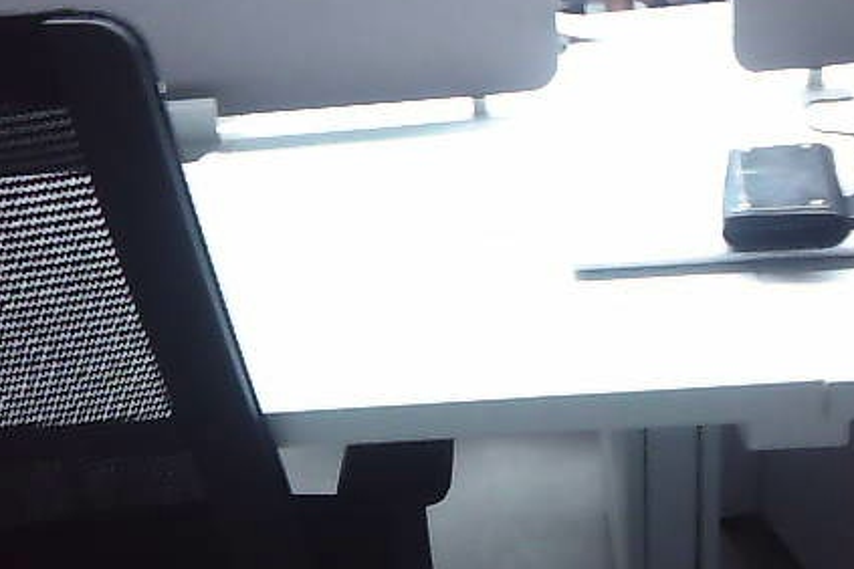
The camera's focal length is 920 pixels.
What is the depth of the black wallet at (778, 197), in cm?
61.6
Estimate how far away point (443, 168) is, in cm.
93.9
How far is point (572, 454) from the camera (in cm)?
181.3
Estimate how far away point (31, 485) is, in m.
0.482
